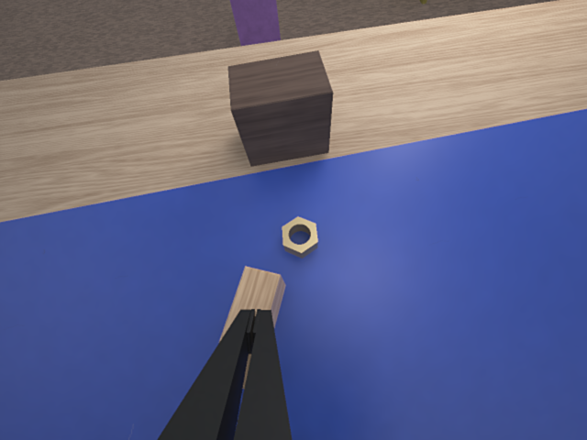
How far is it from the nut seen at column 297, row 227 over to the block seen at column 282, row 107? Give it in centimetres. Roughly is fine.
9
Find the distance between the block seen at column 282, row 107 and the camera. Give it in centimetres. Roughly is fine.
18
What's the distance from my viewpoint to the nut seen at column 297, row 227? Give it in centimetres. Roughly is fine.
20
